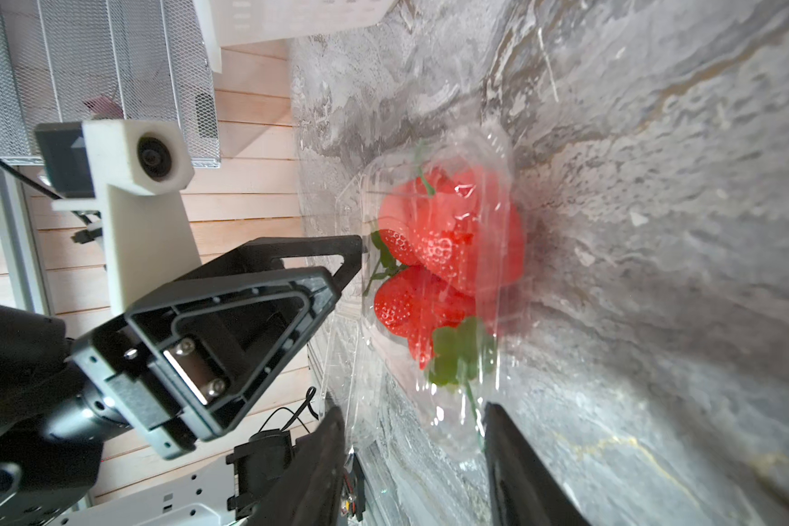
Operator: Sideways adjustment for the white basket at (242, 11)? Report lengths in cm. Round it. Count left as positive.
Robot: 9
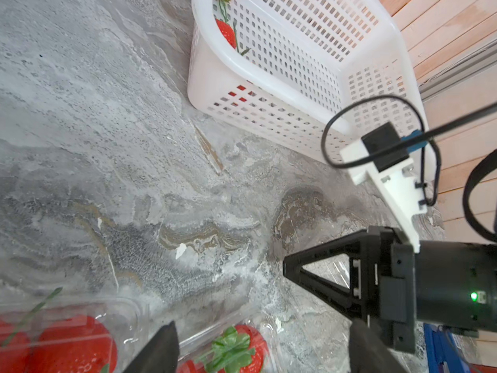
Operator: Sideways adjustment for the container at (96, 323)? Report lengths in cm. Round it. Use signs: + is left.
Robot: 10
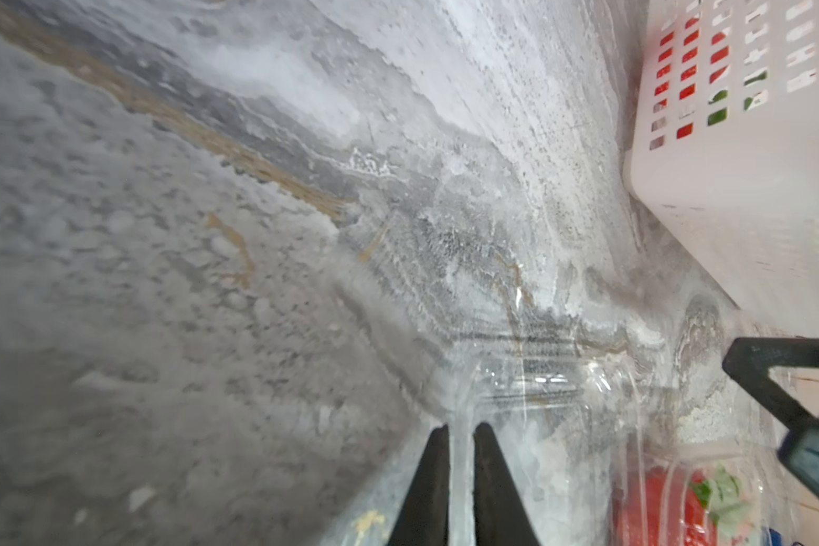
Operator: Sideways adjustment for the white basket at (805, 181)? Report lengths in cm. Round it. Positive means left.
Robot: -13
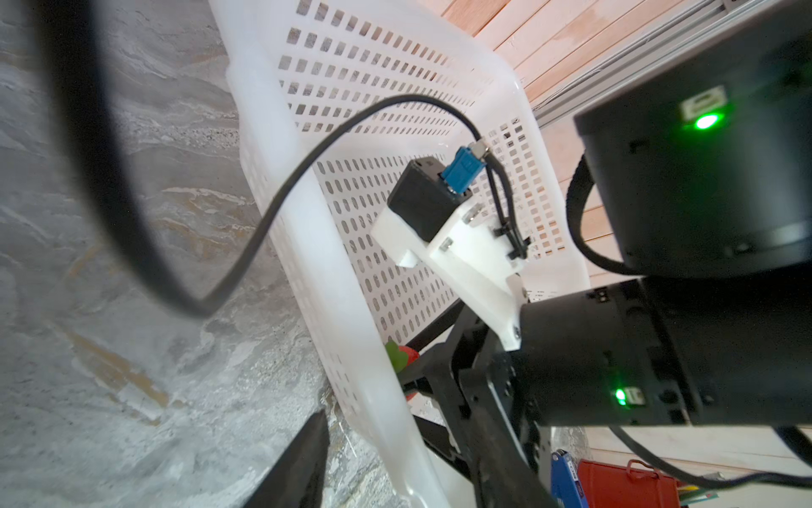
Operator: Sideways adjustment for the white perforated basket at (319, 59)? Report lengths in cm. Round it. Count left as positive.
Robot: 5
